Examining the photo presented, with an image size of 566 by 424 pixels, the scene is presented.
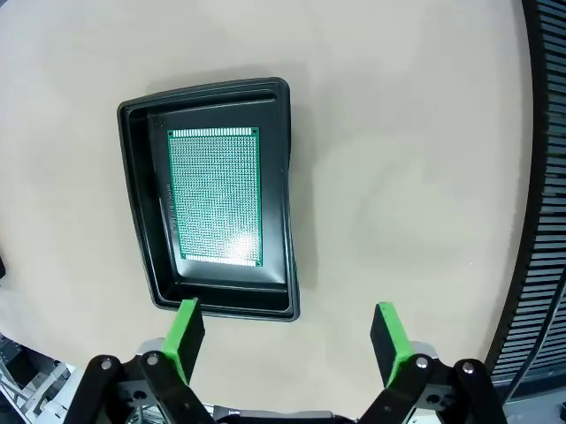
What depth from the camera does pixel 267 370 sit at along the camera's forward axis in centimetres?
32.6

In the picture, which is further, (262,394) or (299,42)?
(262,394)

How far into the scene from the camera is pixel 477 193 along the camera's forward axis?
0.719 ft

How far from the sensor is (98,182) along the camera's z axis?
283 millimetres

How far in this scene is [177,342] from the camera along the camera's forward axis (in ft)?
0.354

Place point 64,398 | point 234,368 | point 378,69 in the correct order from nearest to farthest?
point 378,69
point 234,368
point 64,398

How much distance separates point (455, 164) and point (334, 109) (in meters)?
0.103

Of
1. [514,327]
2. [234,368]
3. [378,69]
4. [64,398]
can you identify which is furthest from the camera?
[64,398]

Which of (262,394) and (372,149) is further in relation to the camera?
(262,394)

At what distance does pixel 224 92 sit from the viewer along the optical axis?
0.670ft

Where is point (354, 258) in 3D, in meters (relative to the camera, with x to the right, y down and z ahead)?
(0.060, 0.032, 0.259)

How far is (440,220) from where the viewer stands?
233 millimetres

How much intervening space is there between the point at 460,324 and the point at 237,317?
0.694 feet

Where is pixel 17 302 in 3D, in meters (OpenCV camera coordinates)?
(-0.481, 0.149, 0.413)

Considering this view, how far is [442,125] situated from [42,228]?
1.494ft

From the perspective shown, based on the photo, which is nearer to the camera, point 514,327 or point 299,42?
point 299,42

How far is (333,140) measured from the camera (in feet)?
0.753

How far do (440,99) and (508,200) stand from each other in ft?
0.335

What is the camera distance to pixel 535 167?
19.3cm

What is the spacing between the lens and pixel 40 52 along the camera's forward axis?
0.244 metres

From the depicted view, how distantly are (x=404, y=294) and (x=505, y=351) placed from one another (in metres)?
0.130

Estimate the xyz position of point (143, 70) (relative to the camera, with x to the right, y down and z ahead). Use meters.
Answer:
(-0.121, -0.131, 0.235)

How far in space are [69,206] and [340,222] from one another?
29.5 centimetres
